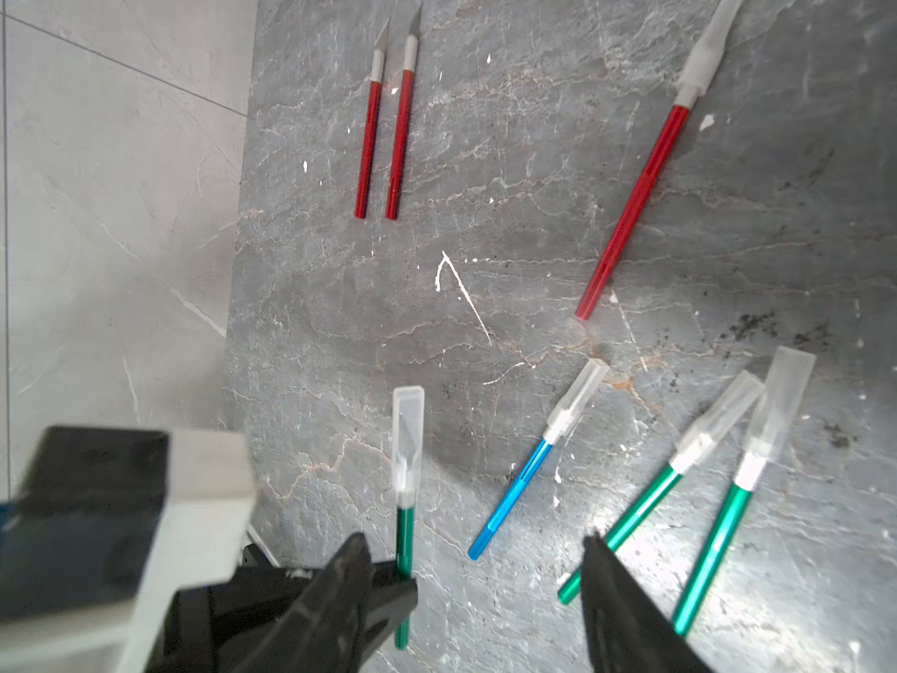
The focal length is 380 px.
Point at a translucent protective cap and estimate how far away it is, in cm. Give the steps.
Location: (793, 363)
Endpoints: (759, 455), (797, 350)
Span in pixels = √((797 - 759)² + (455 - 350)²) = 112 px
Actual span ≈ 3.9 cm
Depth = focal length · actual span / span in pixels = 380 · 3.9 / 112 = 13.2 cm
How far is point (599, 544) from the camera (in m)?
0.087
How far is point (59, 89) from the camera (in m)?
0.377
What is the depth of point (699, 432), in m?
0.154
